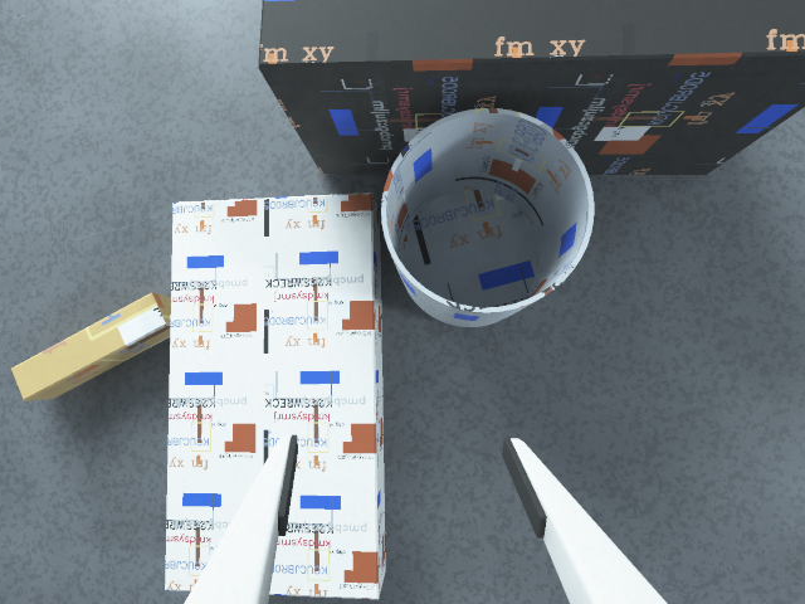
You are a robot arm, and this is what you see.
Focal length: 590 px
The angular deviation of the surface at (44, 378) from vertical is 90 degrees.
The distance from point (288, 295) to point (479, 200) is 10.1 cm.
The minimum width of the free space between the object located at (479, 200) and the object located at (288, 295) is 0.8 cm.
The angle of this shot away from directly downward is 7 degrees.
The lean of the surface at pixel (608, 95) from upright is 0 degrees.
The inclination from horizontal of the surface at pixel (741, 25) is 0 degrees.
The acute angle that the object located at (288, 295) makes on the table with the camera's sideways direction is 89 degrees.
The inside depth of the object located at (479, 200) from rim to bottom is 8.5 cm.
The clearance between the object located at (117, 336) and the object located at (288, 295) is 0.8 cm.
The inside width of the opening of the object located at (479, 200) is 6.4 cm.
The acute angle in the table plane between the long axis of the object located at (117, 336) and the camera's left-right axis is 27 degrees.
